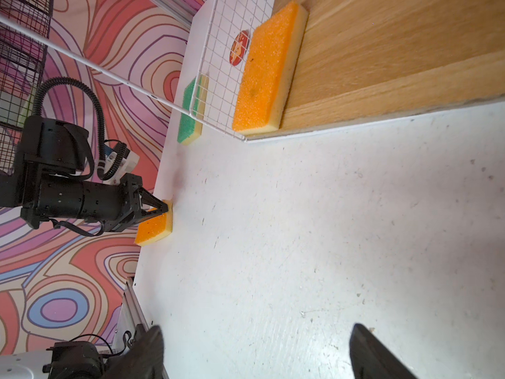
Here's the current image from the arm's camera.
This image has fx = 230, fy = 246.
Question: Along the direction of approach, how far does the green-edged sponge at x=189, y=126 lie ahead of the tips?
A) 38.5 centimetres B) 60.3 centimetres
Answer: A

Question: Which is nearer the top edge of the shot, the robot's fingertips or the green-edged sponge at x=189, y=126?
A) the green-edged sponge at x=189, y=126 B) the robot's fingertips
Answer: A

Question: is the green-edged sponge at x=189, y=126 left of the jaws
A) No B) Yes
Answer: B

